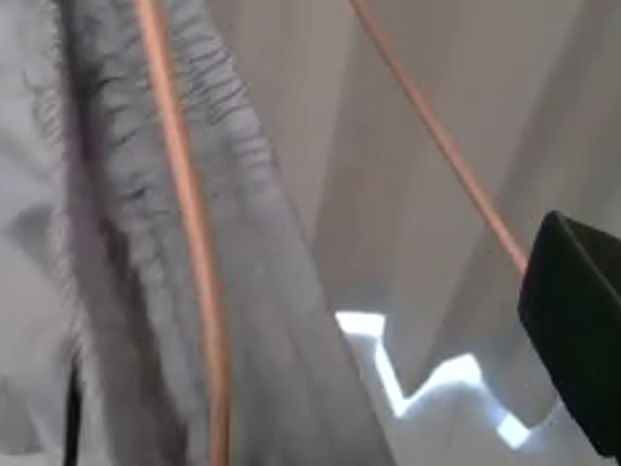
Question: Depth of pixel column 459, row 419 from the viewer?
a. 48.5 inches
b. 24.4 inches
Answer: a.

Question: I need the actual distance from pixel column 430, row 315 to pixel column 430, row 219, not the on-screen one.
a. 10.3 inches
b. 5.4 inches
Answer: b.

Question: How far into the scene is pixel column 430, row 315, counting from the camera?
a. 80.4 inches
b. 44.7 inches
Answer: b.

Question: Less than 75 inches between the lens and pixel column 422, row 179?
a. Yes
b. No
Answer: a.

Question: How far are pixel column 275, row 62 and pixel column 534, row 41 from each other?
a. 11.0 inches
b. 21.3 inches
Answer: a.

